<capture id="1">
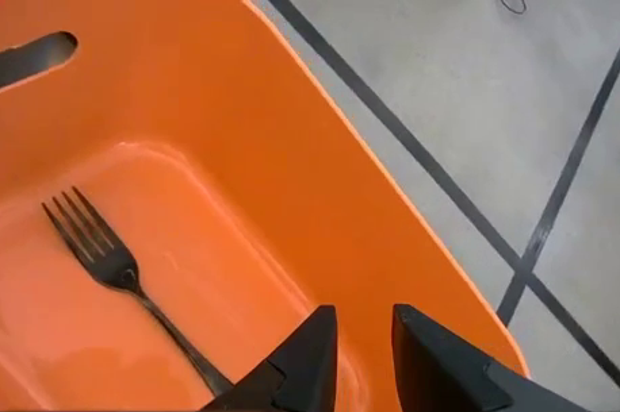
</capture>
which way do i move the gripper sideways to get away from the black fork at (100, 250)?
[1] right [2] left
1
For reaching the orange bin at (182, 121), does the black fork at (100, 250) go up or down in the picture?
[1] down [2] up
2
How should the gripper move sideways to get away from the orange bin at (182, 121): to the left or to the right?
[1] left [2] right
2
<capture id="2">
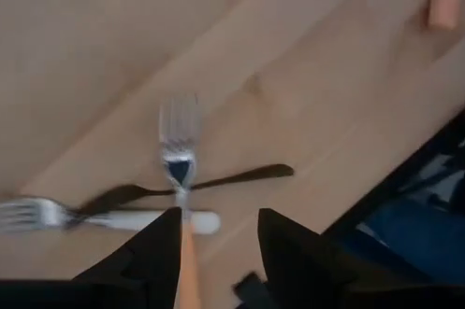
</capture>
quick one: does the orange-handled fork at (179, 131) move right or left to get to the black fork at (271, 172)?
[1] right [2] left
1
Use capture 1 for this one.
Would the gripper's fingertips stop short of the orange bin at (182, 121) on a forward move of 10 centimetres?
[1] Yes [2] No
1
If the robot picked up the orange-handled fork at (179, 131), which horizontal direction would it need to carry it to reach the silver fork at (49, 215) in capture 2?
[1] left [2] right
1
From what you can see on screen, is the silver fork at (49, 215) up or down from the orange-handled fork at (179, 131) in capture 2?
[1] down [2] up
1
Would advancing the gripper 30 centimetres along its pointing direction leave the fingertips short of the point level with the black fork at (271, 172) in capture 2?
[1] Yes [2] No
2
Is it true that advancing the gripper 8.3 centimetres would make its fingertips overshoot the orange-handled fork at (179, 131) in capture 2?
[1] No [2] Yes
1
